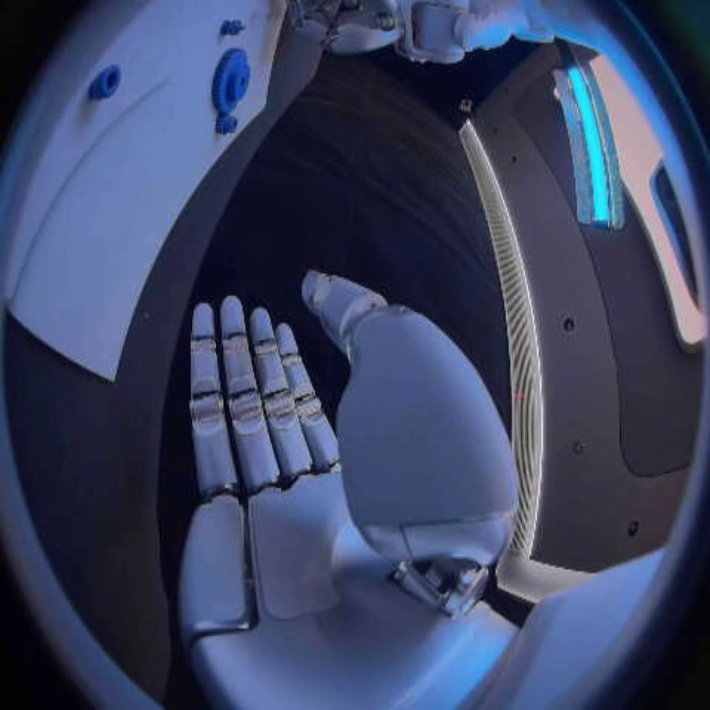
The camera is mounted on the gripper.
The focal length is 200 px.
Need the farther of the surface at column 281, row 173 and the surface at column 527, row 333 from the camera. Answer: The surface at column 527, row 333
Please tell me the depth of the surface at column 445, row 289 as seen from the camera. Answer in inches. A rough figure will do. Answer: ~37 inches
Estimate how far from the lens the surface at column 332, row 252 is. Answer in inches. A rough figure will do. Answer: ~29 inches
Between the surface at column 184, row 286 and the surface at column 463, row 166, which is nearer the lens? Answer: The surface at column 184, row 286
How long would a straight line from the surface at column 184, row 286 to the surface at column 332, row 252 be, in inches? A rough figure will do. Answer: ~23 inches
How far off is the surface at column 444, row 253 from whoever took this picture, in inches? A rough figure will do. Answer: ~39 inches
